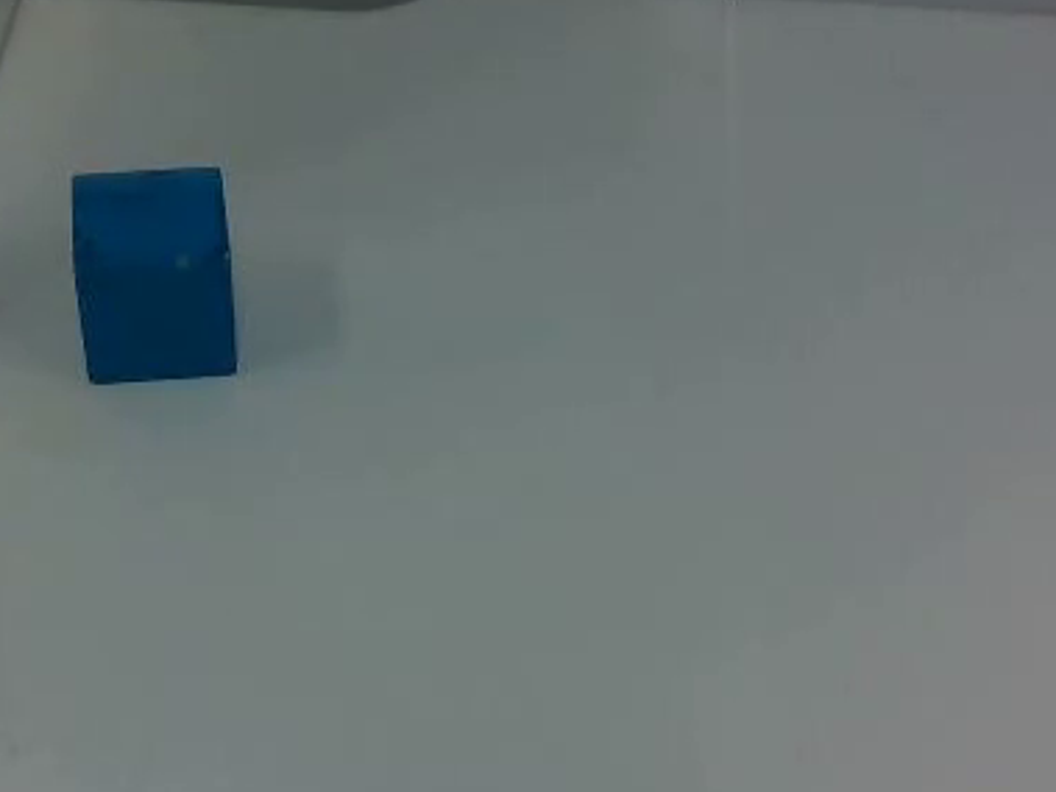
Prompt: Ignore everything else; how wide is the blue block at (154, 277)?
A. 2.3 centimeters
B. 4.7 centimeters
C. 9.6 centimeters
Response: B.

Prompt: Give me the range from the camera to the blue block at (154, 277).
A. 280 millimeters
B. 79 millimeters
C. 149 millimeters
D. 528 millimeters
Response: D.

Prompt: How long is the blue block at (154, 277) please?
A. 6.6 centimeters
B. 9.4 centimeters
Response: A.

